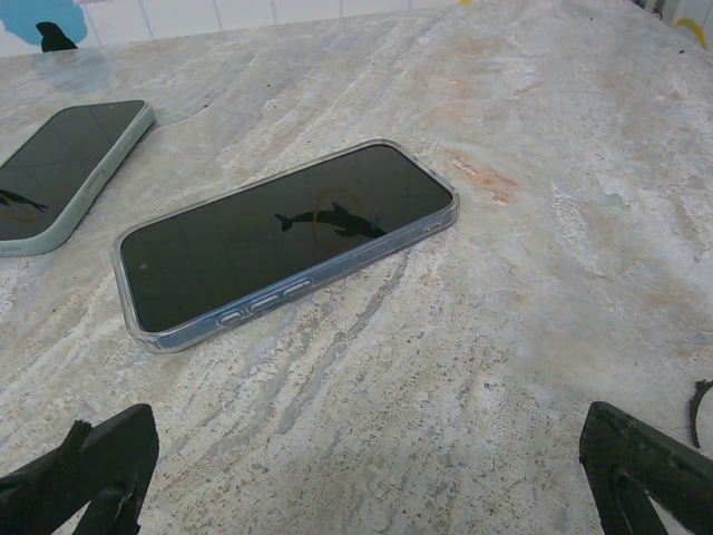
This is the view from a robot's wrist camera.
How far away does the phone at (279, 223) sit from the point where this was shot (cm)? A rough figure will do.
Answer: 20 centimetres.
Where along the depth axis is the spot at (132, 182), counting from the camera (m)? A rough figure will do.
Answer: 0.26 metres.
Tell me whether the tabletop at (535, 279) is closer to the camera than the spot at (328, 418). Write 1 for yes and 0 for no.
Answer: 0
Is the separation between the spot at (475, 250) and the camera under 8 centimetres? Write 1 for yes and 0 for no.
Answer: 0
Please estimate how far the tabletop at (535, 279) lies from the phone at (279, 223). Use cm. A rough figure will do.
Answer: 11 centimetres.
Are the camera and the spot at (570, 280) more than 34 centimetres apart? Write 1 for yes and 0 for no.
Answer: 0
